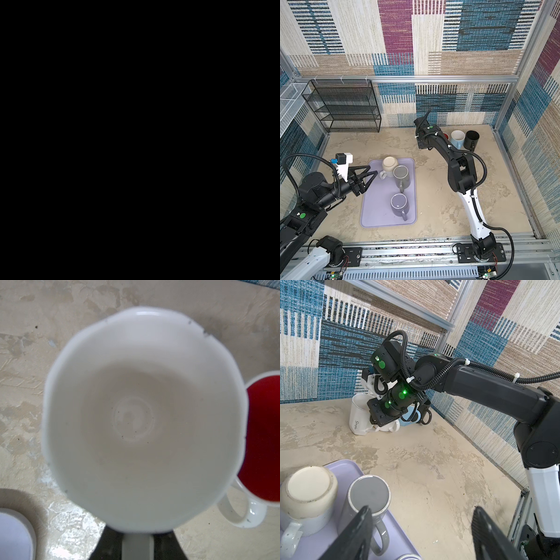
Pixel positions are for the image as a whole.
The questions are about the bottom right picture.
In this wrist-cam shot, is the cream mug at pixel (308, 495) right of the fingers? Nope.
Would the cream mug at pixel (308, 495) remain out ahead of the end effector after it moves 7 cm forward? Yep.
